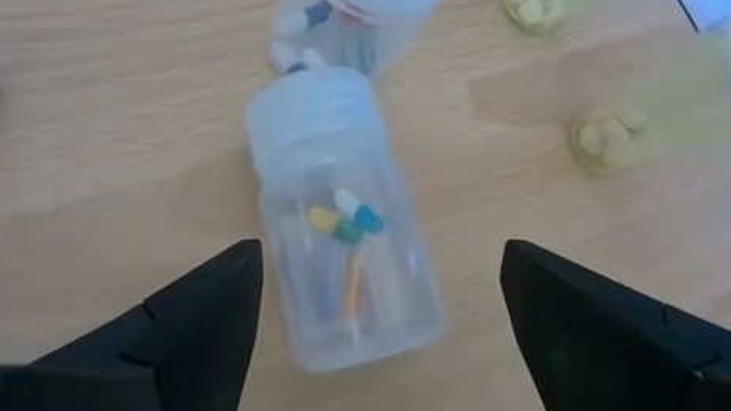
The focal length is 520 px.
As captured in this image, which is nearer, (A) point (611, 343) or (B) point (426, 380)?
(A) point (611, 343)

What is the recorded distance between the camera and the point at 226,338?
8.3cm

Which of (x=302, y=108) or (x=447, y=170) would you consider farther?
(x=447, y=170)

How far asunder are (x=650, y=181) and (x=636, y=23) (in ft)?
0.214

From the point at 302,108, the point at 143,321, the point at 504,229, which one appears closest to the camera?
the point at 143,321

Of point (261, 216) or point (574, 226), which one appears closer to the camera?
point (261, 216)

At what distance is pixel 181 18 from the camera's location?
0.135 metres

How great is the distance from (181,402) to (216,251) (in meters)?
0.061

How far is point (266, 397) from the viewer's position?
0.397 feet

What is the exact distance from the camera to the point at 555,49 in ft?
0.586

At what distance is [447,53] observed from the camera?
16.3 cm

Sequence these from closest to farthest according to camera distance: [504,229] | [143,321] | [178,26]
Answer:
1. [143,321]
2. [178,26]
3. [504,229]

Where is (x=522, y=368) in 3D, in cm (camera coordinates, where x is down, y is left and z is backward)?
(4.5, -4.3, -14.6)

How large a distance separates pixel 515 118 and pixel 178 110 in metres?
0.103

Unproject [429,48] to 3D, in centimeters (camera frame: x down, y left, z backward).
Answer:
(-5.0, -2.0, -16.1)

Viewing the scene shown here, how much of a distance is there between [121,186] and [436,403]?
9.6cm

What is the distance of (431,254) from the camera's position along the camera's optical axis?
0.145 metres

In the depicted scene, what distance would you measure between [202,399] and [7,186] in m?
0.077

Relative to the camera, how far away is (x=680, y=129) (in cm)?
14.6

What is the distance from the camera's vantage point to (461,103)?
0.160m

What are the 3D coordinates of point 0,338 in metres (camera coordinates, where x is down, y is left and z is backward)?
(0.028, 0.077, -0.105)

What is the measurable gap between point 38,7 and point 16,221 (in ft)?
0.182

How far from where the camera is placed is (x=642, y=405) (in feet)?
0.223
